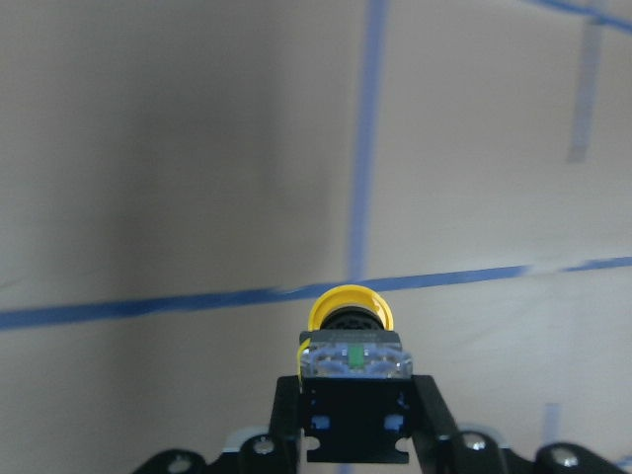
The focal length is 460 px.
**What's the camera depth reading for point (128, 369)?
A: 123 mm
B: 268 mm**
B

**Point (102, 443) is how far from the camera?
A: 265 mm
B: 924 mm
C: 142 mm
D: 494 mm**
A

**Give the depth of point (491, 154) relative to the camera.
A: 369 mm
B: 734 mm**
A

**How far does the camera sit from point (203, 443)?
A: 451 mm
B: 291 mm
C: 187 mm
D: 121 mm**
B

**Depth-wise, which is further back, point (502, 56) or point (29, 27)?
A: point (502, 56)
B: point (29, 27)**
A

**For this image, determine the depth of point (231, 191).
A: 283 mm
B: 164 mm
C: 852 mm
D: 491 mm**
A

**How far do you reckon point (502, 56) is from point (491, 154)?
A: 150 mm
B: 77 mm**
B

